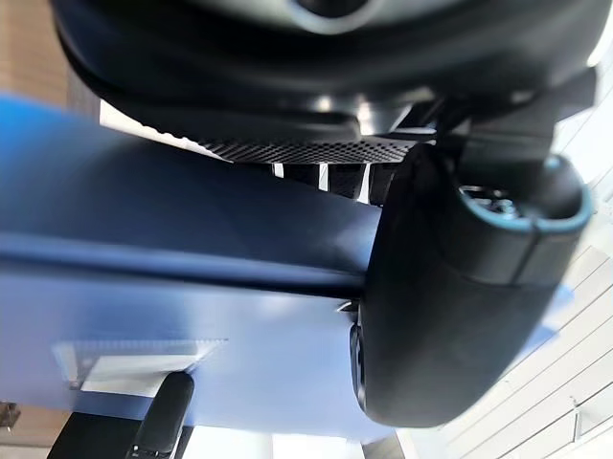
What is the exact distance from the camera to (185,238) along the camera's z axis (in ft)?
0.263

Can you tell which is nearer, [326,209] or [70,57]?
[70,57]

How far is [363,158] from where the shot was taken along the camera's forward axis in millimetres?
81

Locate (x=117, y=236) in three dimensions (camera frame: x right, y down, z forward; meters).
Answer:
(-0.052, -0.002, 0.073)

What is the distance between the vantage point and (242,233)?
3.34 inches

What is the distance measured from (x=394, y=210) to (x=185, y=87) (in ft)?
0.145

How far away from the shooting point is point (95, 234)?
71 mm

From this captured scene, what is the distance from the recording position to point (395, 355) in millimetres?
63

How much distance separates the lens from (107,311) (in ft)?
0.274

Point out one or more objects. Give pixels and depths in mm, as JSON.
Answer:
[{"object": "folder", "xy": [192, 238], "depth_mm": 80}]

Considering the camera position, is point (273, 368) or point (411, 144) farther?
point (273, 368)

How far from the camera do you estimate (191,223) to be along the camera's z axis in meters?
0.085

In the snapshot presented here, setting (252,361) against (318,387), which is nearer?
(252,361)

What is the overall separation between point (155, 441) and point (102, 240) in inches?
3.23

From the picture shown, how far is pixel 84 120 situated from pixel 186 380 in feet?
0.355

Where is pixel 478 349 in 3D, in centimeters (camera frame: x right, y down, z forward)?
(3.0, 2.0, 5.4)

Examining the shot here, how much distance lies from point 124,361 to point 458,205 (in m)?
0.133

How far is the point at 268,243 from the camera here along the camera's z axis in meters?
0.082
